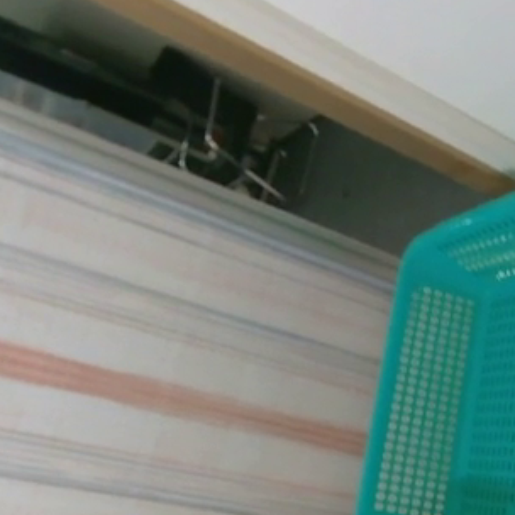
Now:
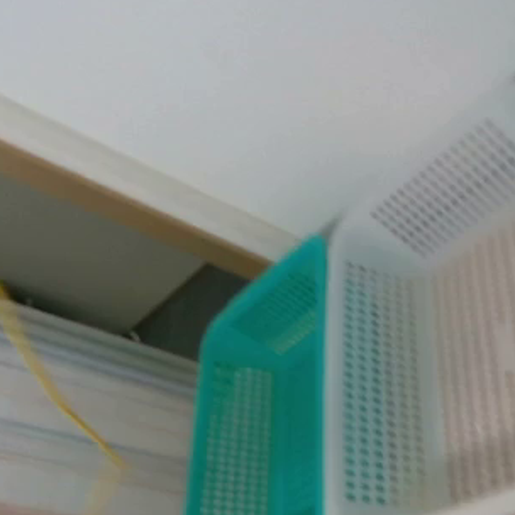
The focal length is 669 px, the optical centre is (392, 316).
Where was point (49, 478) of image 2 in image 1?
[233, 367]
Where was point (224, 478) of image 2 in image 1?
[409, 420]
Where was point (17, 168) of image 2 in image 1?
[214, 45]
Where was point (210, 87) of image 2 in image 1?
out of view
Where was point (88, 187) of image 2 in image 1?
[292, 71]
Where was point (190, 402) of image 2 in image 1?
[375, 292]
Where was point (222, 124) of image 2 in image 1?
[469, 23]
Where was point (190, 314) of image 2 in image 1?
hidden
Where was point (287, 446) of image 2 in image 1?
[479, 394]
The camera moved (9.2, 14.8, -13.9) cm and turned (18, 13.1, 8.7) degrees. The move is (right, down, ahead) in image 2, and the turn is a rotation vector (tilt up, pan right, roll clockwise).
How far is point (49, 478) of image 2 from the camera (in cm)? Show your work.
Same point in image 1: (233, 367)
Lens distortion: small
Corrected for the turn = (233, 367) rotated by (-18, -13.1, -8.7) degrees = (65, 649)
Shift in y = 649 − 478 = 171 px
Pixels from centre = 649 − 316 = 333 px
Depth = (focal length × move down − pixels from centre × move ahead) ÷ shift = (669 × 14.8 − 333 × (-13.9)) ÷ 171 = (9901.2 − (-4628.7)) ÷ 171 = 14529.9 ÷ 171 = 85.0 cm
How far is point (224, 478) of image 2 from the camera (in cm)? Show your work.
Same point in image 1: (409, 420)
Lens distortion: small
Corrected for the turn = (409, 420) rotated by (-18, -13.1, -8.7) degrees = (282, 667)
Shift in y = 667 − 478 = 189 px
Pixels from centre = 667 − 316 = 351 px
Depth = (focal length × move down − pixels from centre × move ahead) ÷ shift = (669 × 14.8 − 351 × (-13.9)) ÷ 189 = (9901.2 − (-4878.9)) ÷ 189 = 14780.1 ÷ 189 = 78.2 cm
